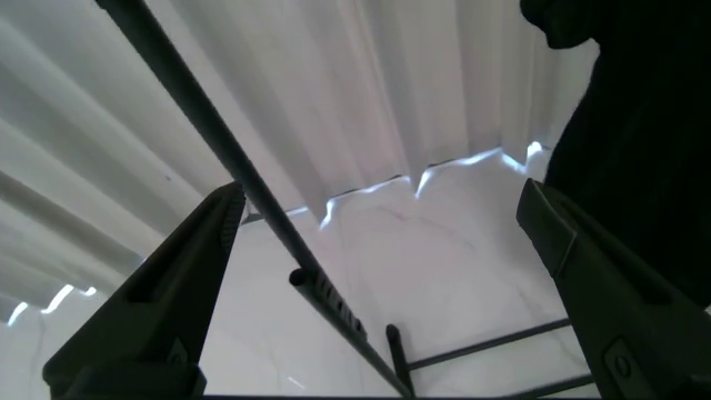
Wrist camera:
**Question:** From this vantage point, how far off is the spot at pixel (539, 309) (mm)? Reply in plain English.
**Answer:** The estimated depth of the spot at pixel (539, 309) from the camera is 1023 millimeters.

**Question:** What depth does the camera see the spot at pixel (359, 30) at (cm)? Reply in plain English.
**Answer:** The spot at pixel (359, 30) is at a depth of 89.6 centimeters.

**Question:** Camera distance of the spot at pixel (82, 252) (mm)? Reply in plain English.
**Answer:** The depth of the spot at pixel (82, 252) is 1282 millimeters.

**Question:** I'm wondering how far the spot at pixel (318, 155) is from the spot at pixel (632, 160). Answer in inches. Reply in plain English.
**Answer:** The spot at pixel (318, 155) lies at a distance from the spot at pixel (632, 160) of about 35.7 inches.

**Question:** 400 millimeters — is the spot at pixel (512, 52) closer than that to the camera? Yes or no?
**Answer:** No.

